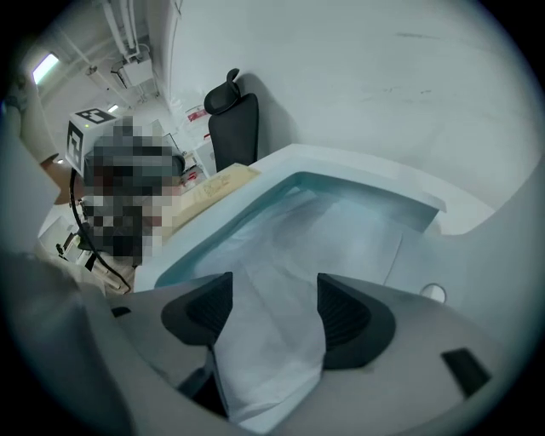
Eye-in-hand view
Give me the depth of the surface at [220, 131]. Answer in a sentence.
The distance from the camera to the surface at [220, 131] is 66.9 cm.
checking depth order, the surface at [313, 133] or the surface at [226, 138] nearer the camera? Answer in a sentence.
Between the surface at [313, 133] and the surface at [226, 138], the one more in the foreground is the surface at [313, 133].
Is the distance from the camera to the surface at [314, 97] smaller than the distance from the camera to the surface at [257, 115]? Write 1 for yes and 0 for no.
1
